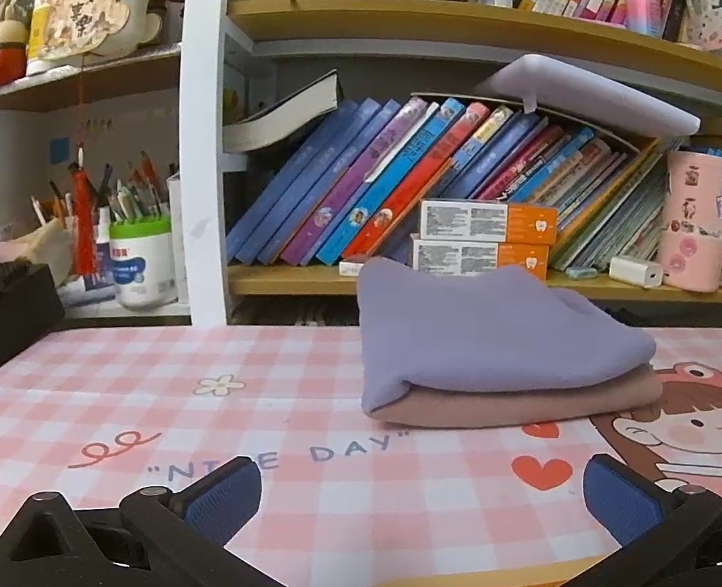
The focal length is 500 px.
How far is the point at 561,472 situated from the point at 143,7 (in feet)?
1.877

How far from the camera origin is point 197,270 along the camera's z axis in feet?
1.595

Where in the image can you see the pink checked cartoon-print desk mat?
[57,386]

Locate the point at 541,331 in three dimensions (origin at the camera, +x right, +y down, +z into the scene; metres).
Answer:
(0.119, 0.024, 0.316)

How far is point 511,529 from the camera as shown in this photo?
0.204m

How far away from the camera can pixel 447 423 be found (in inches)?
11.46

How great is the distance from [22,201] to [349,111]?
0.550 metres

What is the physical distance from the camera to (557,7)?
1.609ft

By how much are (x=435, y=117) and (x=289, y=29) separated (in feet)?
0.639

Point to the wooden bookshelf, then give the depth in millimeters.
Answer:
(296, 281), 508 millimeters

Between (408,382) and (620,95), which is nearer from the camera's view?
(408,382)

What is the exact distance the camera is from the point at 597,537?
0.625ft

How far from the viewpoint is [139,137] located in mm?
716

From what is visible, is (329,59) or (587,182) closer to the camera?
(587,182)

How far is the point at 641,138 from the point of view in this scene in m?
0.519

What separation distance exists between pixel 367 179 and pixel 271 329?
0.646 ft

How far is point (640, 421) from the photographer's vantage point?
0.956 feet

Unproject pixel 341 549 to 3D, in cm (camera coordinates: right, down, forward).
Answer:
(-1.1, 11.0, 19.7)

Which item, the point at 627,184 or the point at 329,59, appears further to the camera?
the point at 329,59
